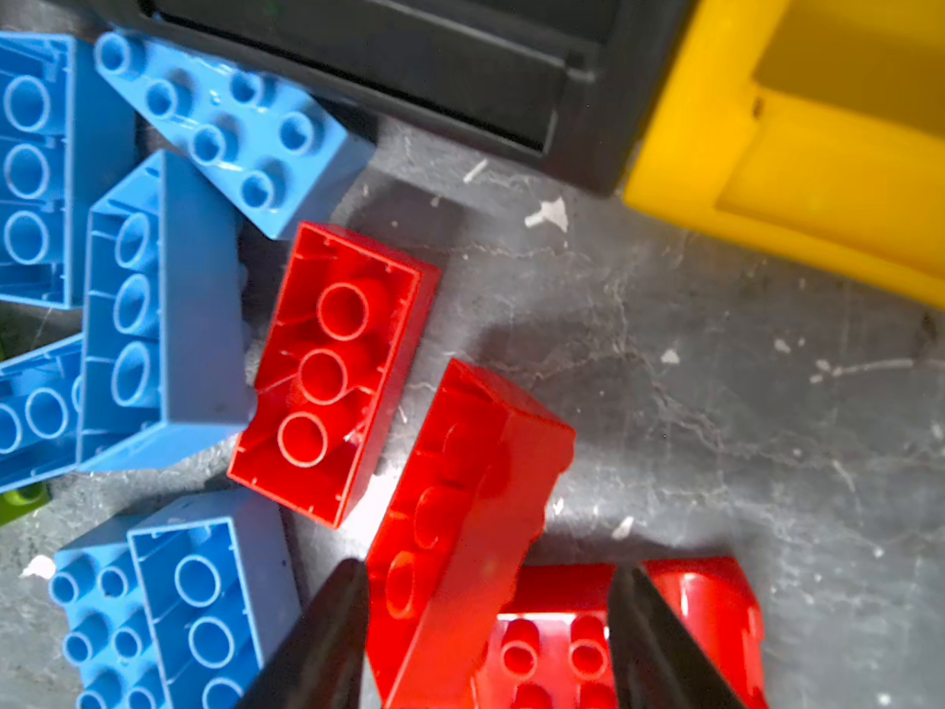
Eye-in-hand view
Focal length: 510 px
what in-plane offset gets the end effector aligned with the tilted red brick at <470, 507> in the wrist cam view
0.003 meters left, then 0.005 meters up
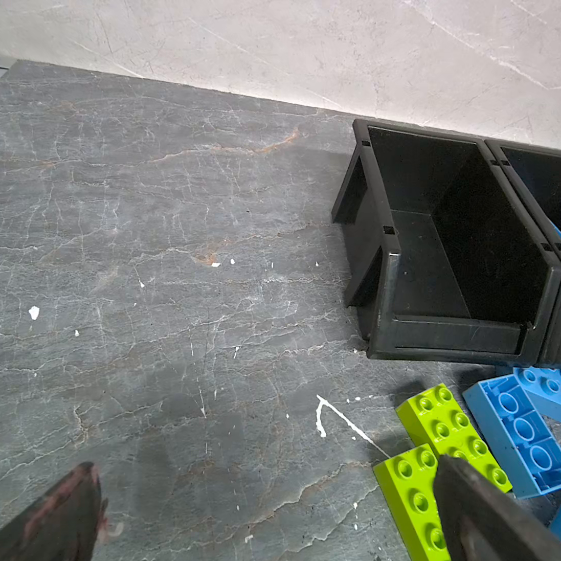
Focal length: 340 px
what in-plane offset gets the end effector aligned with the green bricks at <419, 510> in the wrist cam view
1. 0.079 meters left, then 0.090 meters down 2. 0.079 meters right, then 0.090 meters down 3. 0.079 meters left, then 0.090 meters up 4. 0.079 meters right, then 0.090 meters up
2
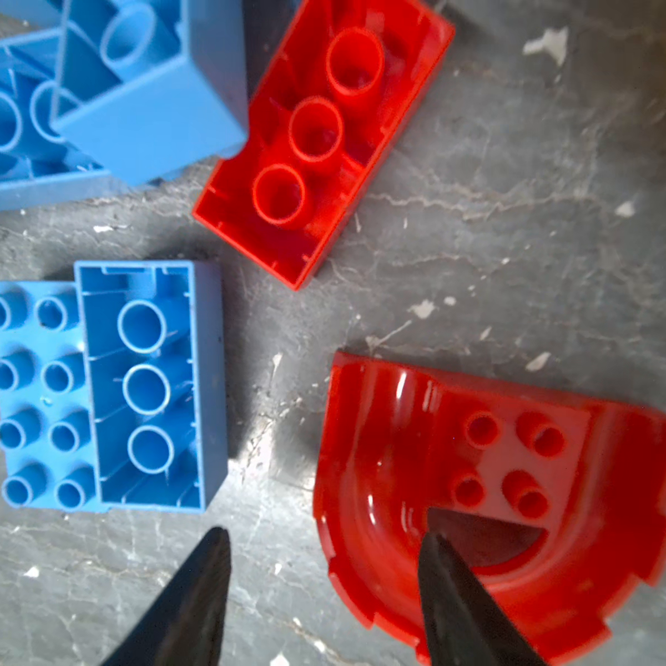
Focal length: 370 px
what in-plane offset gets the end effector aligned with the curved red brick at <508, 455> in the wrist cam view
1. 0.048 meters left, then 0.019 meters up 2. 0.048 meters right, then 0.019 meters up
2
